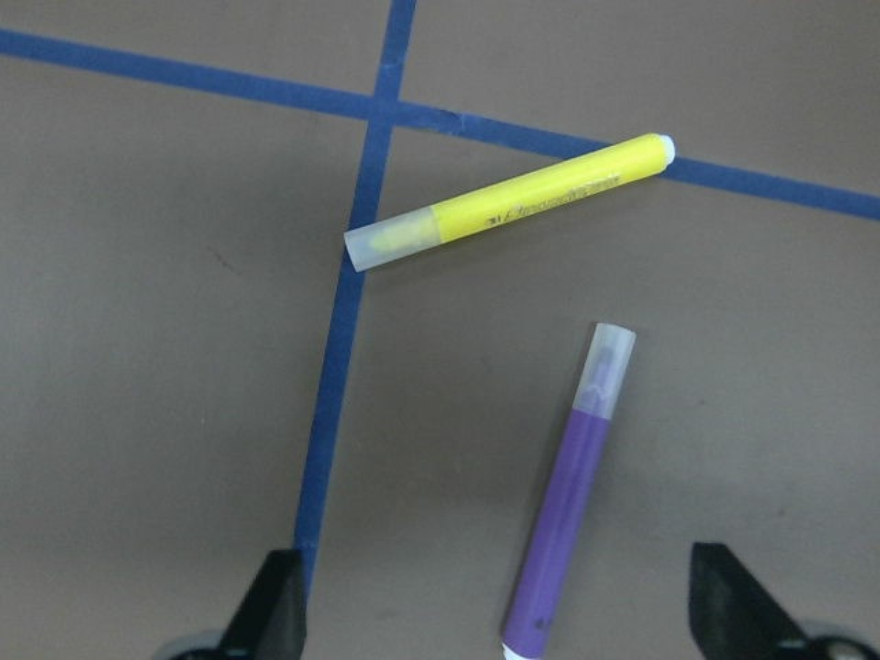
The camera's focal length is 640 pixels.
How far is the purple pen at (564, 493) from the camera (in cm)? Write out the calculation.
True size ≈ 1.5 cm
Edge pixels: (547, 488), (585, 499)
Apparent size = √((585 − 547)² + (499 − 488)²) = 40 px
Distance = focal length × true size ÷ apparent size = 640 × 1.5 ÷ 40 = 24.0 cm
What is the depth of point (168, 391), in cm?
24.7
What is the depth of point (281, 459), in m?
0.248
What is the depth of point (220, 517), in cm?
24.7
